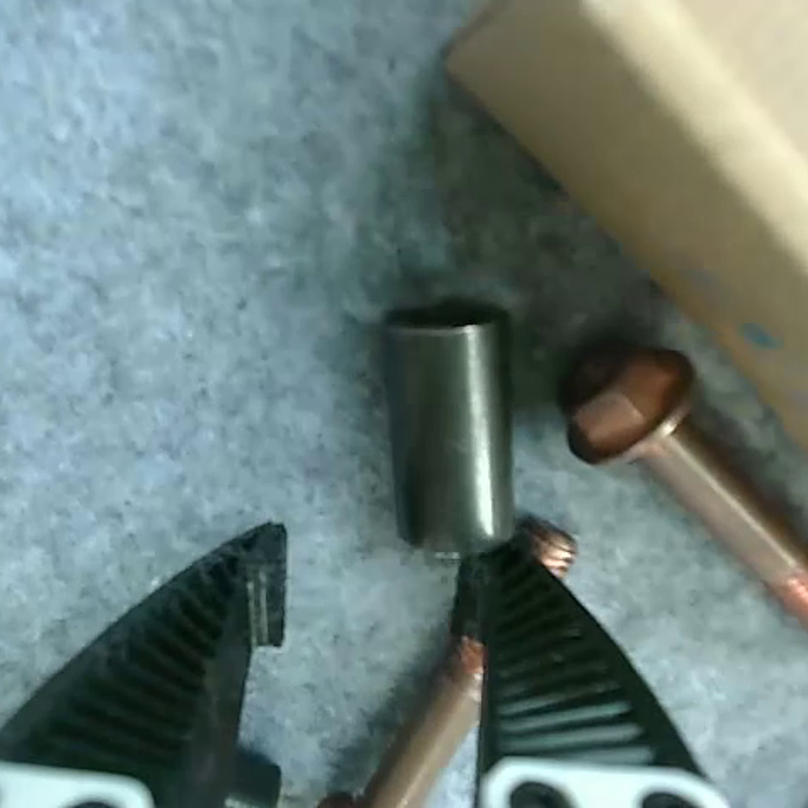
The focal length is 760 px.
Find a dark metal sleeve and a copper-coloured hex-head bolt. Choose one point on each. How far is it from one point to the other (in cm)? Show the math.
Dark metal sleeve: at (450, 431), depth ≈ 10.6 cm
Copper-coloured hex-head bolt: at (706, 489), depth ≈ 11.5 cm
Difference in the image plane ≈ 4.1 cm
Depth difference = 11.5 - 10.6 = 0.9 cm
Distance = √(difference in the image plane² + depth difference²) = √(4.1² + 0.9²) = 4.2 cm
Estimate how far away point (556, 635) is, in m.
0.10
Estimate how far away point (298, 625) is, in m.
0.13
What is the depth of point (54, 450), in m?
0.12
